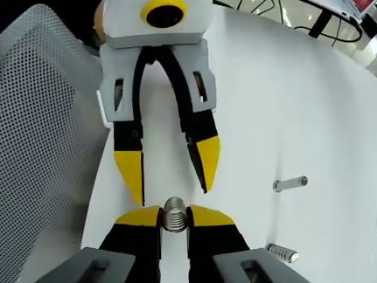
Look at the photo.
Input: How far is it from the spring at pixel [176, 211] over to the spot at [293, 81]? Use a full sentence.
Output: The distance of the spring at pixel [176, 211] from the spot at [293, 81] is about 12.2 in.
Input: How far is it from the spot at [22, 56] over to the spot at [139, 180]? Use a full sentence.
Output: The distance of the spot at [22, 56] from the spot at [139, 180] is about 6.5 in.
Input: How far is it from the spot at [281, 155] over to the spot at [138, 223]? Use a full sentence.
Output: The distance of the spot at [281, 155] from the spot at [138, 223] is about 8.8 in.
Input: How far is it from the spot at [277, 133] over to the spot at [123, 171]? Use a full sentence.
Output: The distance of the spot at [277, 133] from the spot at [123, 171] is about 8.6 in.
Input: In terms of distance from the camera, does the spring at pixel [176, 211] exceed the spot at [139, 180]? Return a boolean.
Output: false
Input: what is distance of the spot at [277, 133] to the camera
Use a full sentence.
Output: The spot at [277, 133] has a depth from the camera of 10.0 in.
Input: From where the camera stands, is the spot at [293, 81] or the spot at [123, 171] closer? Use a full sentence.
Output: Weighing the spot at [293, 81] against the spot at [123, 171] for camera distance, the nearer is the spot at [123, 171].
